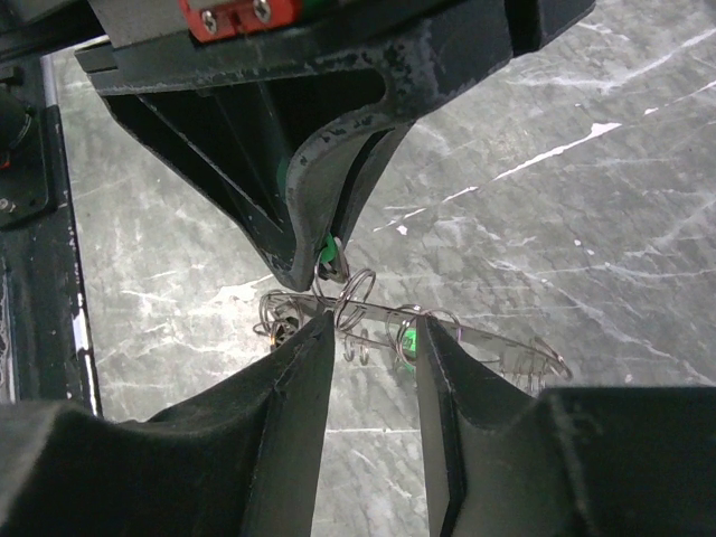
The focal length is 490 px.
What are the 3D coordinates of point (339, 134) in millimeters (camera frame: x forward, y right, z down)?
(66, -2, -18)

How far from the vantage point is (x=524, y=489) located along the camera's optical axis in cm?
3.9

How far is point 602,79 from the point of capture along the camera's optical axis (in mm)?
352

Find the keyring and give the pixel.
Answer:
(470, 331)

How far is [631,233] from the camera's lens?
12.32 inches

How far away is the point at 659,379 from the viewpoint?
0.28 metres

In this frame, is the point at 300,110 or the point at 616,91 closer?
the point at 300,110

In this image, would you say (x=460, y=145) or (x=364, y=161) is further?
(x=460, y=145)

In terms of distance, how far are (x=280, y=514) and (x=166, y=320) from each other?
327 millimetres

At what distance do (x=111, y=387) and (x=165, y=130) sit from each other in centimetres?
30.5

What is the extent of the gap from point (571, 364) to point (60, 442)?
30.9 cm

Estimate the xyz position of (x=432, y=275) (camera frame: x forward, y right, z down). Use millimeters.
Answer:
(338, 53, 5)

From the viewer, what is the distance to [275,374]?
97mm

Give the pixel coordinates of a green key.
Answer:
(411, 339)

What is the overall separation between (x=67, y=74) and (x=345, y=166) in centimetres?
51.0

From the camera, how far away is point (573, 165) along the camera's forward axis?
338 millimetres

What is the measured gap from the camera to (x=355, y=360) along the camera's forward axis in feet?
1.09

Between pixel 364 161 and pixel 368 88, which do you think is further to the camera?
pixel 364 161

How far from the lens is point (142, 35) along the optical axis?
0.223 feet
